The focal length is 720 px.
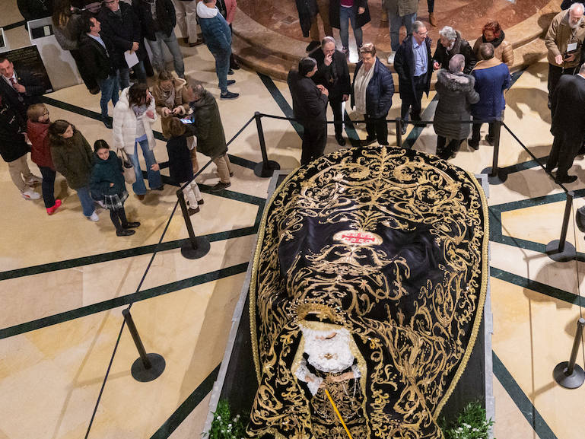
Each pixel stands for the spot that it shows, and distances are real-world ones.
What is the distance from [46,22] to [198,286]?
433 centimetres

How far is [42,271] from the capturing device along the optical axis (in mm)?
7037

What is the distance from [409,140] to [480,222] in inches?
86.8

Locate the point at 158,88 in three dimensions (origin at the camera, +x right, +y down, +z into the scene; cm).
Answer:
(-125, -124, 702)

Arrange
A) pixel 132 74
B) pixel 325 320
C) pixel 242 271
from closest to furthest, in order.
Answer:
pixel 325 320 < pixel 242 271 < pixel 132 74

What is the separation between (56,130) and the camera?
21.8 feet

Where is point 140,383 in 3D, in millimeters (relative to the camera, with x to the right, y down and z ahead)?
(-1170, 1279, 5901)

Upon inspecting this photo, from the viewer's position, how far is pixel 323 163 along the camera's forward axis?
6670 millimetres

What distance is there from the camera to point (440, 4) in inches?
387

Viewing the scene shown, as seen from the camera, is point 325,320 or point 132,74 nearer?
point 325,320

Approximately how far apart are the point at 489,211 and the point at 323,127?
182cm

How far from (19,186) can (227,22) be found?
299cm

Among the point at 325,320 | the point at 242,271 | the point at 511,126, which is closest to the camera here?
the point at 325,320

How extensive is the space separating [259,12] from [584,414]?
7.16 meters

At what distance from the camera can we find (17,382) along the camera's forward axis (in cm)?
613

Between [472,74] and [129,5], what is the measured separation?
4.12 meters

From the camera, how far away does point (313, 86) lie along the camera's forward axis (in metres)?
6.80

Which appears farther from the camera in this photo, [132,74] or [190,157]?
[132,74]

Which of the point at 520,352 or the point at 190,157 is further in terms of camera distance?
the point at 190,157

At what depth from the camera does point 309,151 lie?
7.32 m

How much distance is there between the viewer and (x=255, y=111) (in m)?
8.61

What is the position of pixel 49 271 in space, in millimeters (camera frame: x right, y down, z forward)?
(-2209, 477, 7025)

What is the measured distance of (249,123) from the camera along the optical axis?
27.9 feet
